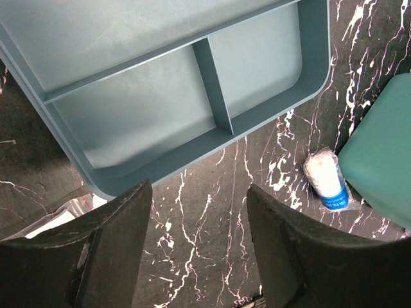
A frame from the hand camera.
From the tips of the fingers, how far is it to the dark teal divided plastic tray at (161,122)? Roughly 6.6 cm.
